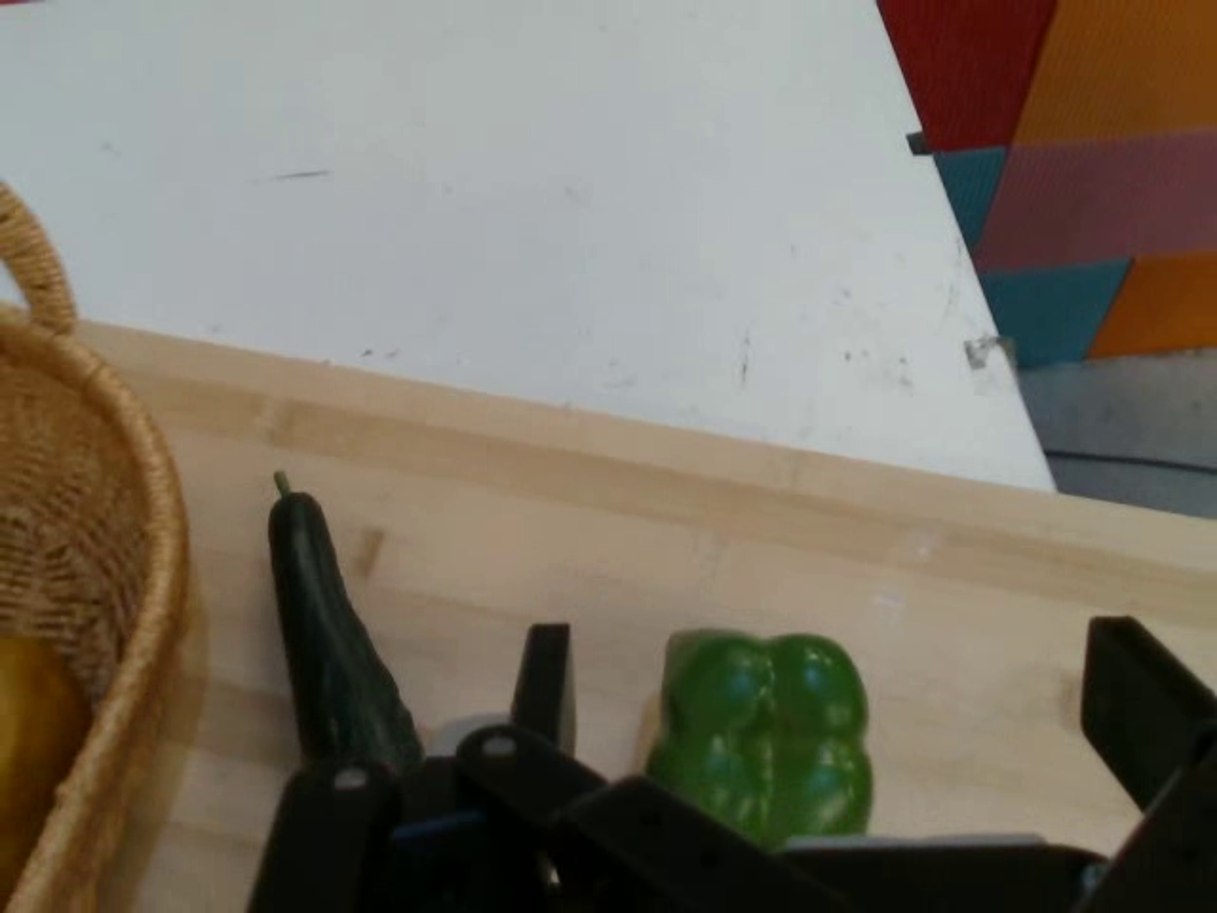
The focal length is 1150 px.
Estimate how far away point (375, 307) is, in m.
0.511
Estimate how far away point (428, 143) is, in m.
0.565
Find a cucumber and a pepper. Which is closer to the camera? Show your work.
Cucumber: at (335, 626), depth ~ 37.6 cm
Pepper: at (763, 735), depth ~ 29.7 cm
Depths: 29.7 < 37.6
Answer: pepper
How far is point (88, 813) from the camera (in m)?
0.303
